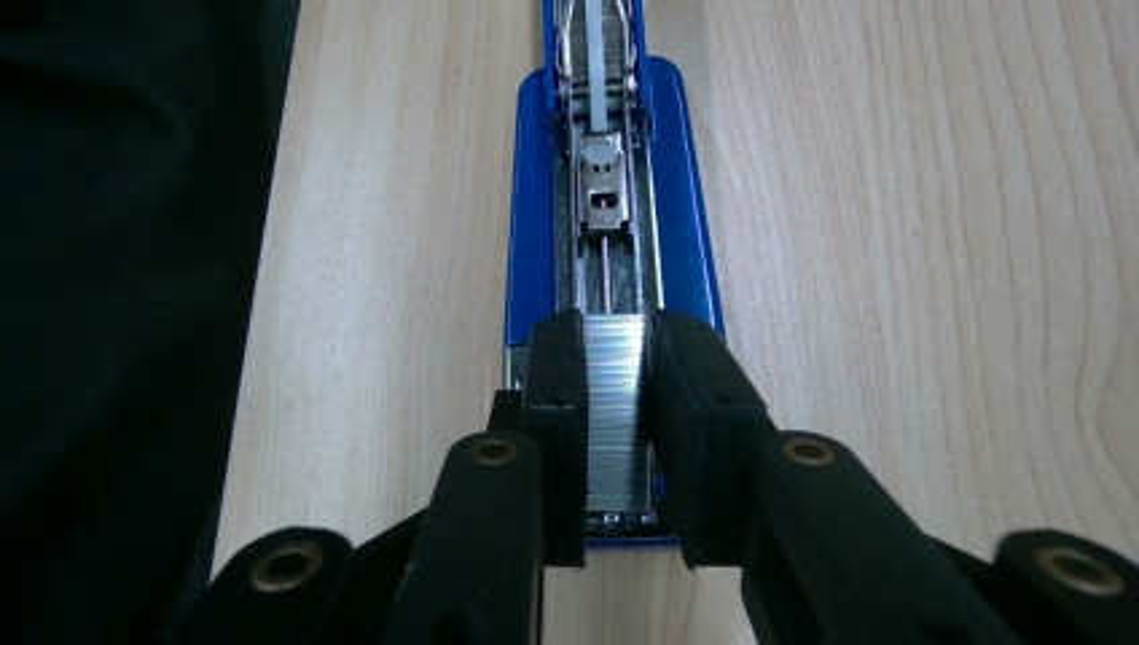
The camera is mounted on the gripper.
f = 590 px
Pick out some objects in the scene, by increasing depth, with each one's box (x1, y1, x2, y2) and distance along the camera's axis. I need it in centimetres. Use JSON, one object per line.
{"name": "blue stapler", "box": [505, 0, 723, 546], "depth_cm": 13.4}
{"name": "black cloth", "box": [0, 0, 279, 642], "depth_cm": 20.7}

